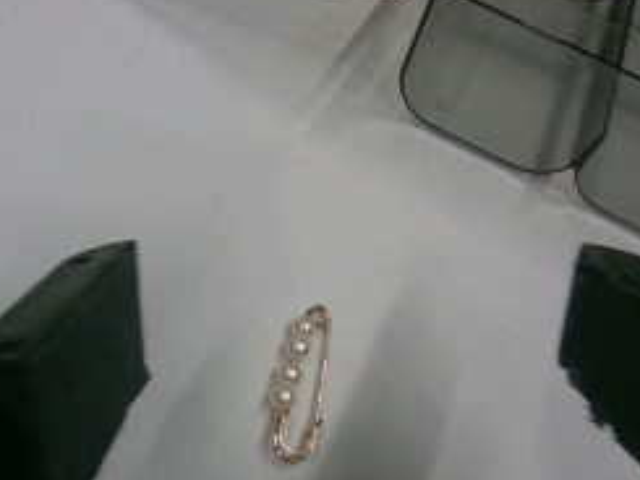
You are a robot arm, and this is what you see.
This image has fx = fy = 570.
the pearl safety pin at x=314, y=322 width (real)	1.2 cm.
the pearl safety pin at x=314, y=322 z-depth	14.1 cm.
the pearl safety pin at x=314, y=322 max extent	3.5 cm.
